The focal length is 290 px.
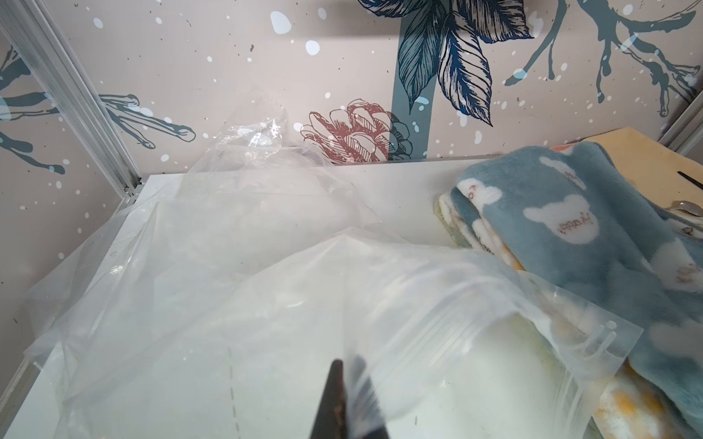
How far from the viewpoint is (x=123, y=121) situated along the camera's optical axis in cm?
52.1

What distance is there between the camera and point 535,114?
625 mm

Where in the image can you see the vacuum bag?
(273, 312)

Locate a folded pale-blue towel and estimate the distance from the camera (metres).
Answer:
(581, 230), 0.326 metres

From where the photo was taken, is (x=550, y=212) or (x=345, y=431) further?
(x=550, y=212)

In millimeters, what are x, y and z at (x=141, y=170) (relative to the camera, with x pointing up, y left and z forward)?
(98, 440, 590)

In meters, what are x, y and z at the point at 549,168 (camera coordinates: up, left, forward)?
(0.062, -0.253, 0.374)

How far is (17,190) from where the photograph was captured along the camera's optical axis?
0.386 metres

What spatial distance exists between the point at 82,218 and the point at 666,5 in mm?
1086

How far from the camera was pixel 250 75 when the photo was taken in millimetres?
499

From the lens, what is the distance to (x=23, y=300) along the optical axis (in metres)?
0.392

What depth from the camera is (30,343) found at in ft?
1.308

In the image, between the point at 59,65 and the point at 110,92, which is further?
the point at 110,92

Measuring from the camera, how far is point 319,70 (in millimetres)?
510

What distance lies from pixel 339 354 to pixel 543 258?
240 millimetres

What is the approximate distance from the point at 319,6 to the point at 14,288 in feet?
1.887

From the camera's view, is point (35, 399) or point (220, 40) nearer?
point (35, 399)

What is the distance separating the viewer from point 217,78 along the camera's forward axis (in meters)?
0.494

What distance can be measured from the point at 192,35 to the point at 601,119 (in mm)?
843
